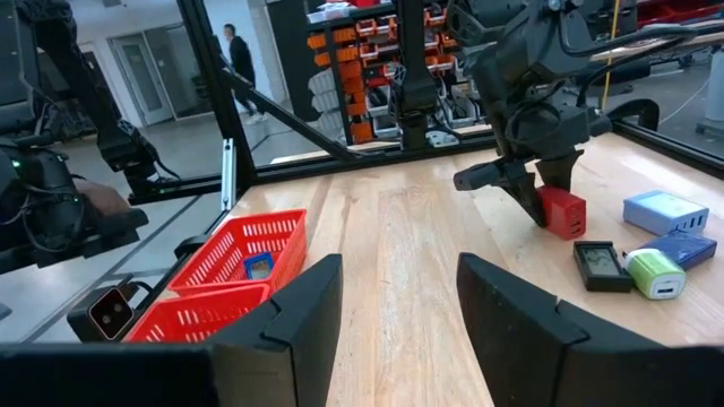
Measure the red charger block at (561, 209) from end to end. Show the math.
Real span ≈ 5.5 cm
Edge pixels: (561, 189), (561, 237)
Apparent span = 237 - 189 = 48 px
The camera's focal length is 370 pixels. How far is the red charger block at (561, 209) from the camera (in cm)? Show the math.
Depth = focal length * real span / apparent span = 370 * 5.5 / 48 = 42.4 cm
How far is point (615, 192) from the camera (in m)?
0.480
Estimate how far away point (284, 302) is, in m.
0.073
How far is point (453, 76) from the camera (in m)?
2.268
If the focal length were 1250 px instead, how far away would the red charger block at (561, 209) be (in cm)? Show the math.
Depth = focal length * real span / apparent span = 1250 * 5.5 / 48 = 143.2 cm
